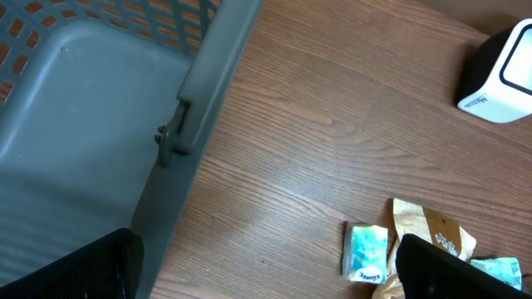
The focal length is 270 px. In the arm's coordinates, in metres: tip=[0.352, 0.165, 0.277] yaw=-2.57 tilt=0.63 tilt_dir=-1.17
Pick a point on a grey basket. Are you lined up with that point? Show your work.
Grey basket: pixel (102, 57)
Going straight down, the gripper lands at: (240, 206)
Offset right in the picture ~ -0.185 m
Offset up in the picture ~ 0.190 m
Picture right, in the arm's axes = (cos(yaw), sin(yaw)) = (cos(-2.57), sin(-2.57)) = (-0.841, -0.541)
Picture up, in the arm's axes = (-sin(yaw), cos(yaw)) = (0.541, -0.841)
Move = offset right * picture right + offset up * picture up = -0.185 * (-0.841, -0.541) + 0.190 * (0.541, -0.841) = (0.258, -0.060) m
Target = tip + move = (0.352, 0.165) + (0.258, -0.060) = (0.610, 0.105) m
Length of the move = sqrt(0.258**2 + (-0.060)**2) = 0.265 m
Lined up (within 0.02 m)? 0.265 >= 0.02, so no
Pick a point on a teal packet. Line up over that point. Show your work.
Teal packet: pixel (366, 237)
Going straight down, the gripper lands at: (240, 206)
Offset right in the picture ~ 0.167 m
Offset up in the picture ~ -0.037 m
Picture right, in the arm's axes = (cos(yaw), sin(yaw)) = (cos(-2.57), sin(-2.57)) = (-0.841, -0.541)
Picture up, in the arm's axes = (-sin(yaw), cos(yaw)) = (0.541, -0.841)
Move = offset right * picture right + offset up * picture up = 0.167 * (-0.841, -0.541) + (-0.037) * (0.541, -0.841) = (-0.160, -0.059) m
Target = tip + move = (0.352, 0.165) + (-0.160, -0.059) = (0.192, 0.106) m
Length of the move = sqrt((-0.160)**2 + (-0.059)**2) = 0.171 m
Lined up already (within 0.02 m)? 0.171 >= 0.02, so no
